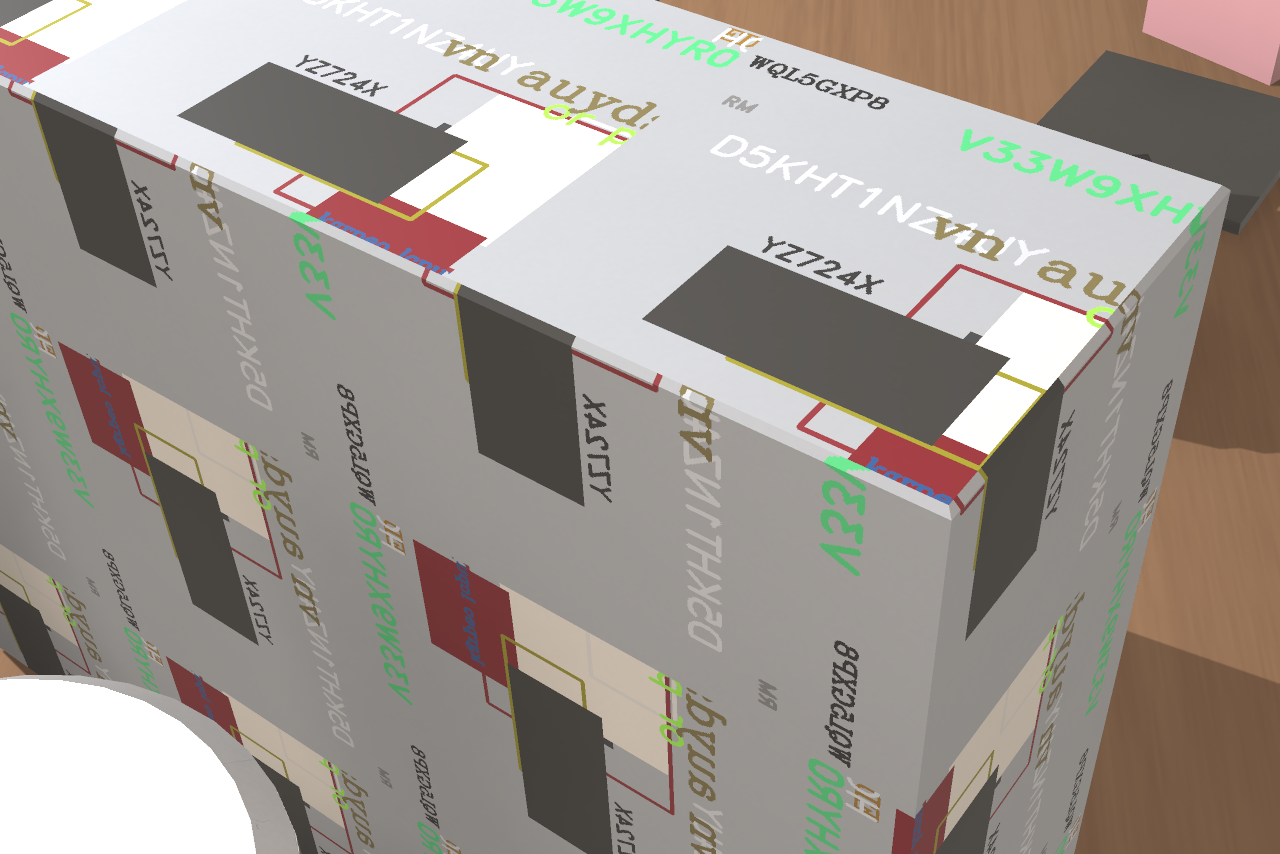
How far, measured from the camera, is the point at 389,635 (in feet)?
0.755

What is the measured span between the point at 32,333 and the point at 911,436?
0.482ft

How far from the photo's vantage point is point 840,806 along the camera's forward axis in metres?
0.185

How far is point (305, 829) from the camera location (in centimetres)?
29.5

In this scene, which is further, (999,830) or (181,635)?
(181,635)

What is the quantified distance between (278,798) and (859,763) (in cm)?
6.5

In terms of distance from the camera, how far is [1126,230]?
0.177m

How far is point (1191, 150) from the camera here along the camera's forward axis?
1.514ft

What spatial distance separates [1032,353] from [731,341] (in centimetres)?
2.9

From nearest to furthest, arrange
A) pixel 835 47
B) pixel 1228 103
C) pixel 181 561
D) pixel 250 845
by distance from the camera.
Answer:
1. pixel 250 845
2. pixel 181 561
3. pixel 1228 103
4. pixel 835 47

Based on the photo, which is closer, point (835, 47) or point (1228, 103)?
point (1228, 103)

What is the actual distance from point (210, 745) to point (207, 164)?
0.216ft

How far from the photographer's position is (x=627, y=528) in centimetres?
17.9

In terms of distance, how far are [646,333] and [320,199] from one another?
4.4 cm

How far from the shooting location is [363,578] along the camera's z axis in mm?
225

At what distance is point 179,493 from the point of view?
9.70 inches

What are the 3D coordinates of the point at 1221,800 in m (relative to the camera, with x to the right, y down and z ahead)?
(0.107, 0.068, 0.309)

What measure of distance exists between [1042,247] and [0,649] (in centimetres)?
25.3

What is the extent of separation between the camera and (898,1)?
0.537m

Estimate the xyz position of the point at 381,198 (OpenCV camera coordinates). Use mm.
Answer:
(-29, -25, 186)

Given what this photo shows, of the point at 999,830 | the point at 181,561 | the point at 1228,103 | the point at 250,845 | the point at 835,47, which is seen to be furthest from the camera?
the point at 835,47

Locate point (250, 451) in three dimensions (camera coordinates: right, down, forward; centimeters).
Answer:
(-5.2, 0.3, 22.4)

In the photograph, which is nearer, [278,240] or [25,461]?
[278,240]
